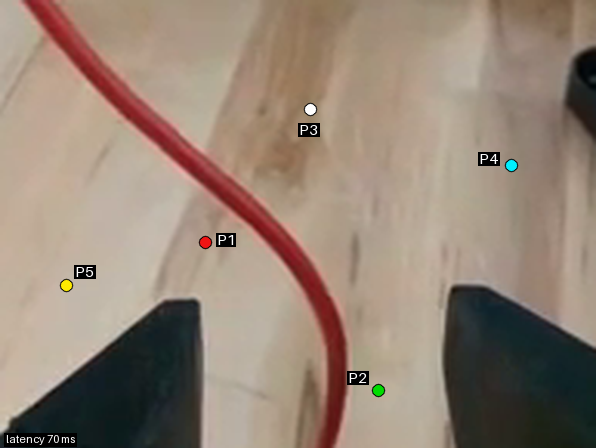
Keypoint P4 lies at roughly 37.8cm from the camera.
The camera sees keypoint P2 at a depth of 31.5cm.
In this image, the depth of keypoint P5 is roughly 34.1cm.
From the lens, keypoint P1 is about 35.5cm away.
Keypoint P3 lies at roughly 39.7cm from the camera.
